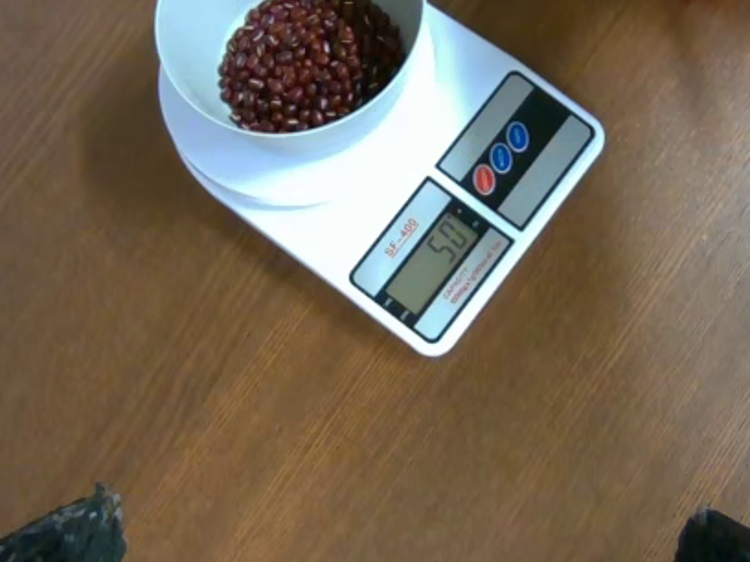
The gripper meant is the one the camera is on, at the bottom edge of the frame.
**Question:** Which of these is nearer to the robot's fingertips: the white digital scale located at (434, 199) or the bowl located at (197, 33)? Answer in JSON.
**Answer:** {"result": "white digital scale"}

